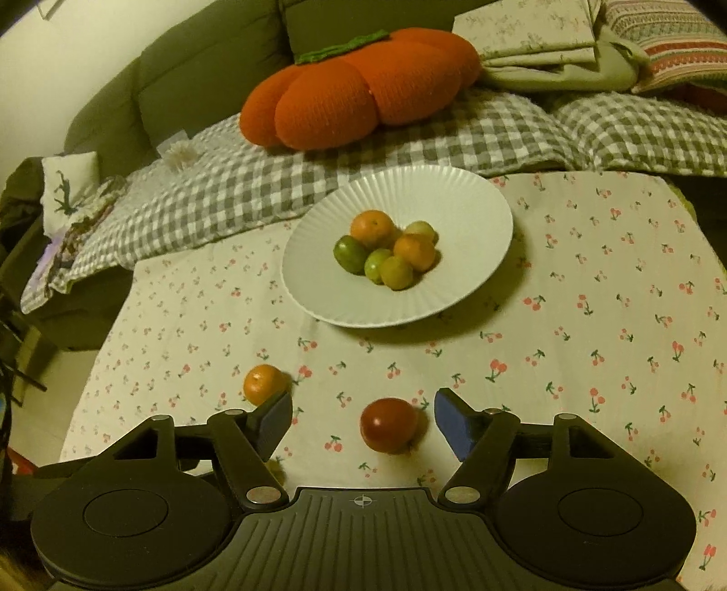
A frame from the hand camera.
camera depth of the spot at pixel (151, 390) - 32.7 cm
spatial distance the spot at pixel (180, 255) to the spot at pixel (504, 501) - 54.6 cm
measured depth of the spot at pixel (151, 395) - 32.3 cm
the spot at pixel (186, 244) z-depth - 47.2 cm
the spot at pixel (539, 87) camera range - 39.4 cm
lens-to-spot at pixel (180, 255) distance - 47.7 cm
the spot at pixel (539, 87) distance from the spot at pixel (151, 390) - 68.8 cm
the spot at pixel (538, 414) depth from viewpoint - 19.6 cm
